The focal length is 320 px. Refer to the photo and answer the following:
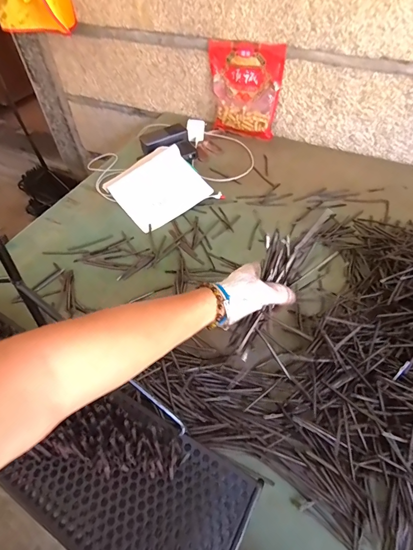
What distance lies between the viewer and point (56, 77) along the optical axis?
123.2 cm

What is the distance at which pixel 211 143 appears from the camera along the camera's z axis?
0.93 metres

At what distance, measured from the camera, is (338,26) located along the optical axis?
73.7 centimetres

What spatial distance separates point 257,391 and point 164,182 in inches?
20.88

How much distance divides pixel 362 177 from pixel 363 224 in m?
0.19

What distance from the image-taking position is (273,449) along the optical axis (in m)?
0.43

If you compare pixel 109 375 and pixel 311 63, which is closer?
pixel 109 375

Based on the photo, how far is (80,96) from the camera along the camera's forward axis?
1220 millimetres

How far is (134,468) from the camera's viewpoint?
1.173ft

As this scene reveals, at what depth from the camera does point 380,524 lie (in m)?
0.38

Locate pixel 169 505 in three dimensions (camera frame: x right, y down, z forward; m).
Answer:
(-0.039, 0.242, 0.337)

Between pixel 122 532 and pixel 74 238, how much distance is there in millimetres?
556

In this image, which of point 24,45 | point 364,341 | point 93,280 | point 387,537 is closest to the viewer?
point 387,537

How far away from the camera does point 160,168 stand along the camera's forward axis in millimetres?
792

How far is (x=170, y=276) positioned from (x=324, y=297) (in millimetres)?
288

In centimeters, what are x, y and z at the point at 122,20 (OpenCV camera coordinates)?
(-25.0, -75.5, 95.4)

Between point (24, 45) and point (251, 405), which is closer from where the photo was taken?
point (251, 405)

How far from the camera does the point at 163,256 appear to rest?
673mm

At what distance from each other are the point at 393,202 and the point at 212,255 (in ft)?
1.52

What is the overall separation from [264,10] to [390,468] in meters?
0.96

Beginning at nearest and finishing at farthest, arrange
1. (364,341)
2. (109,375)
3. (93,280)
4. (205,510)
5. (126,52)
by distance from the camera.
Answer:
(109,375)
(205,510)
(364,341)
(93,280)
(126,52)

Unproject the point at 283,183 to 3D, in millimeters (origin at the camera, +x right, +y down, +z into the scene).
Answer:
(197, -233, 819)

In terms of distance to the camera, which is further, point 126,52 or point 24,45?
point 24,45
